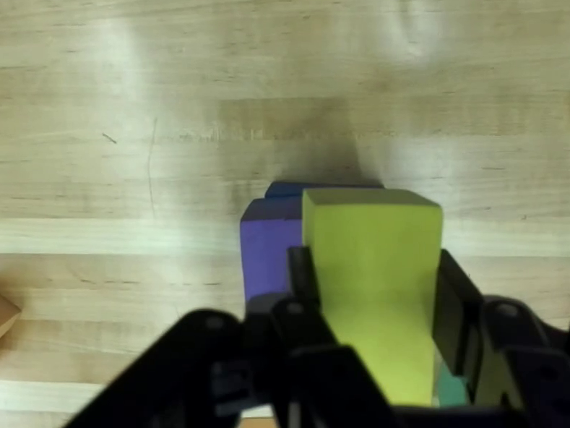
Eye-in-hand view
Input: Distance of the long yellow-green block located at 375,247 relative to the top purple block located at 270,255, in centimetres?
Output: 9.3 centimeters
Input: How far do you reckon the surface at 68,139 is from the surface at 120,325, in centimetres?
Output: 13.9 centimeters
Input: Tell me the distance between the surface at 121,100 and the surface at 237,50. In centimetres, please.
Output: 8.3 centimeters
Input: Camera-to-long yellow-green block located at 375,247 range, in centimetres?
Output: 15.4 centimeters
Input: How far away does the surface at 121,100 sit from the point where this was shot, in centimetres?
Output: 34.5 centimeters
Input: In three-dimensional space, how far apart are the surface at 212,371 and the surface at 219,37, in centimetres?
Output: 26.5 centimeters
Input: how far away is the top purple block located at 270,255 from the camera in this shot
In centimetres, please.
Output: 24.1 centimeters
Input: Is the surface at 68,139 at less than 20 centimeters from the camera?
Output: Nope
